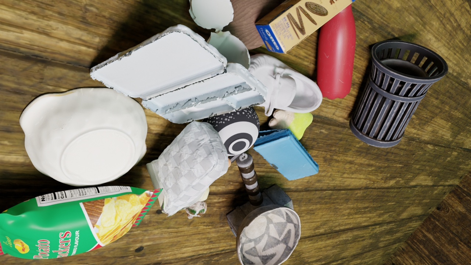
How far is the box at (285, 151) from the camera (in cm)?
82.3
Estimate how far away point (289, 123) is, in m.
0.76
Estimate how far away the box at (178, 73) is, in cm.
49.1
